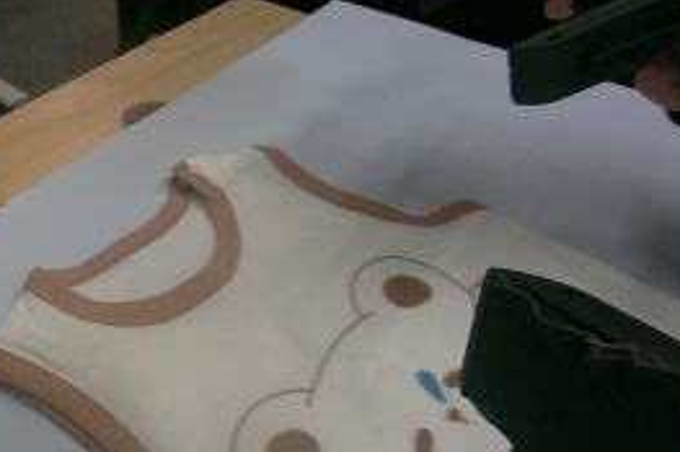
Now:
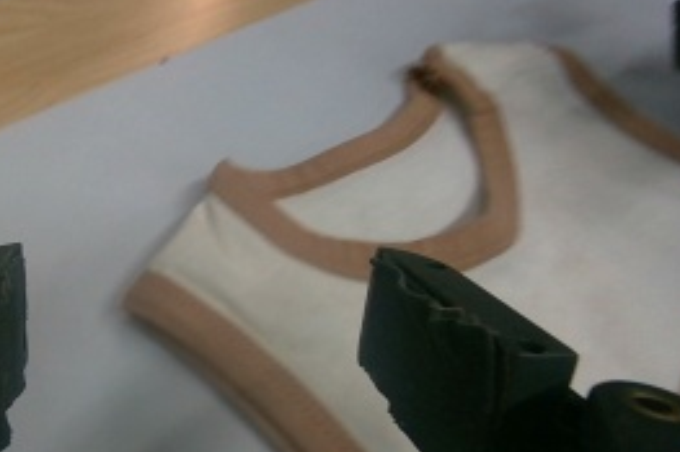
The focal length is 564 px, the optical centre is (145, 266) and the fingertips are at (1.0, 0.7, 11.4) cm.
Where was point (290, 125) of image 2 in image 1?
[87, 233]
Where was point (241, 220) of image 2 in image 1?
[47, 304]
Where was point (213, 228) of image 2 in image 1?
[30, 312]
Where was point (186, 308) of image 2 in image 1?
[12, 364]
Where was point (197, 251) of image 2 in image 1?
[17, 328]
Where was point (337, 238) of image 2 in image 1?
[113, 302]
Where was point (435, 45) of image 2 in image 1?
[181, 160]
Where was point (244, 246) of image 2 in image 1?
[49, 319]
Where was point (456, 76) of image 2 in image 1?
[196, 179]
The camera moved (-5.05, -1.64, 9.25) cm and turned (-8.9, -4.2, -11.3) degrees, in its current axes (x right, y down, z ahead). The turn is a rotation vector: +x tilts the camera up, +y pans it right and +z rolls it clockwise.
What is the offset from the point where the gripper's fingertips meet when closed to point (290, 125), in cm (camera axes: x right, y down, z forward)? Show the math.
Same point in image 1: (87, 233)
Lens distortion: small
Without the rotation = (87, 233) rotated by (8.9, 4.2, 11.3) degrees = (144, 138)
Parallax in x = 144 - 290 = -146 px
Pixels from centre = 144 - 145 = -1 px
Depth = (focal length * move right - pixels from centre * move ahead) / parallax = (564 * (-5.05) - (-1) * 9.25) / (-146) = (-2848.2 - (-9.25)) / (-146) = -2838.95 / (-146) = 19.4 cm
Right of the camera = (x - centre x) * depth / focal length = (290 - 145) * 19.4 / 564 = 5.0 cm
Down from the camera = (y - centre y) * depth / focal length = (125 - 266) * 19.4 / 564 = -4.8 cm
From the fingertips = (right, down, depth) - fingertips = (5.0, -4.8, 19.4) - (1.0, 0.7, 11.4) = (4.0, -5.5, 8.0) cm
Between the fingers? no
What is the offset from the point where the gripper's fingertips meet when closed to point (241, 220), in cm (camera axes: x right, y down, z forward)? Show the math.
Same point in image 1: (47, 304)
Lens distortion: small
Without the rotation = (47, 304) rotated by (8.9, 4.2, 11.3) degrees = (92, 201)
Parallax in x = 92 - 241 = -149 px
Pixels from centre = 92 - 145 = -53 px
Depth = (focal length * move right - pixels from centre * move ahead) / parallax = (564 * (-5.05) - (-53) * 9.25) / (-149) = (-2848.2 - (-490.25)) / (-149) = -2357.95 / (-149) = 15.8 cm
Right of the camera = (x - centre x) * depth / focal length = (241 - 145) * 15.8 / 564 = 2.7 cm
Down from the camera = (y - centre y) * depth / focal length = (220 - 266) * 15.8 / 564 = -1.3 cm
From the fingertips = (right, down, depth) - fingertips = (2.7, -1.3, 15.8) - (1.0, 0.7, 11.4) = (1.7, -2.0, 4.4) cm
Between the fingers? no
